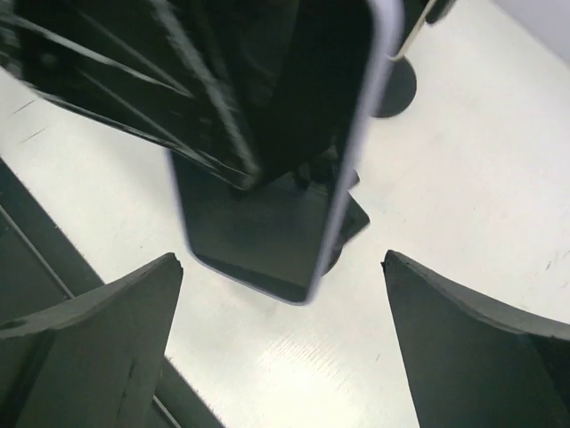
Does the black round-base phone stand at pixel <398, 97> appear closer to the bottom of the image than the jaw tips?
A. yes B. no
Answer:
B
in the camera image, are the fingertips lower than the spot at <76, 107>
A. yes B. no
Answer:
A
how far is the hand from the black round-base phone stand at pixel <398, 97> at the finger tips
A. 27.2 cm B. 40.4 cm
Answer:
B
